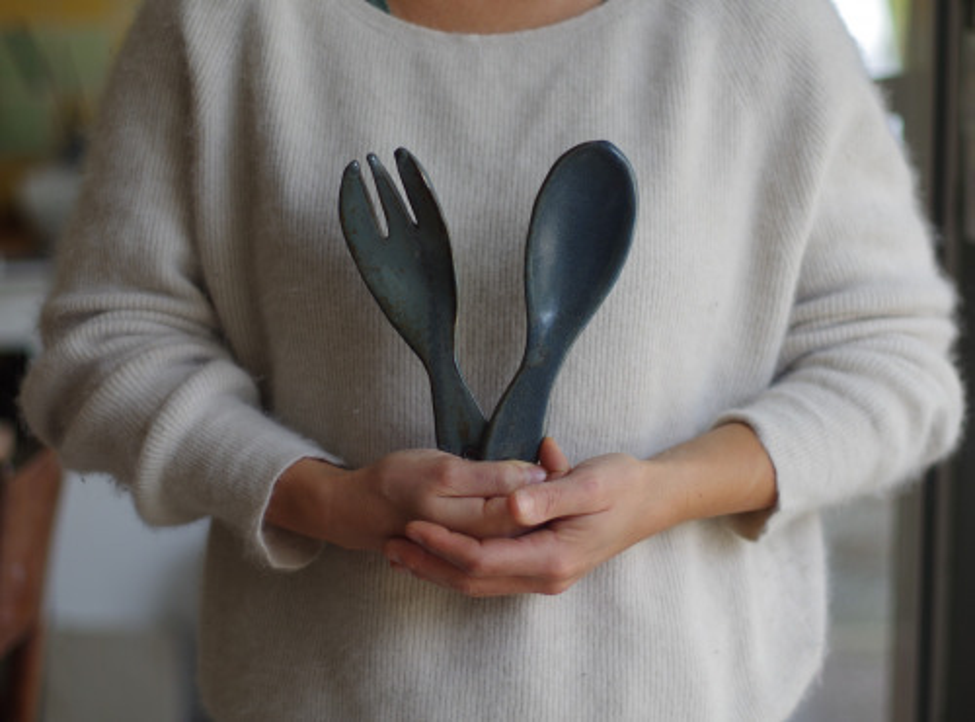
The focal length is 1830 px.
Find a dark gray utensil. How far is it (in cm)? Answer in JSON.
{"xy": [564, 281], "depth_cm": 94.5}
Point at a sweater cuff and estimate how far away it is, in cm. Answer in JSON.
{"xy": [782, 481], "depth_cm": 101.5}
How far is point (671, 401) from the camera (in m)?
1.040
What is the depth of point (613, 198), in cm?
94.0
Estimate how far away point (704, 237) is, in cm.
103.7
